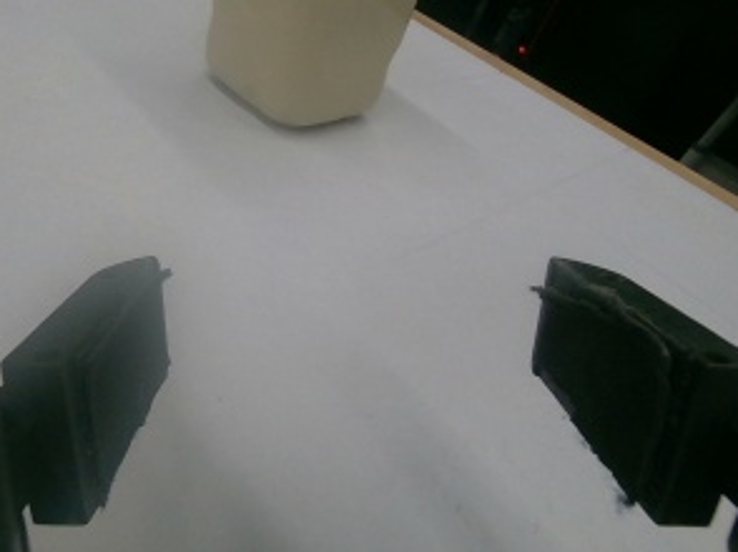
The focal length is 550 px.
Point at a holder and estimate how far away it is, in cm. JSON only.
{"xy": [310, 43], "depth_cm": 24.6}
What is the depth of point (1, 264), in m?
0.17
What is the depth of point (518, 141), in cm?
35.4
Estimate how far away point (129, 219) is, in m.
0.20
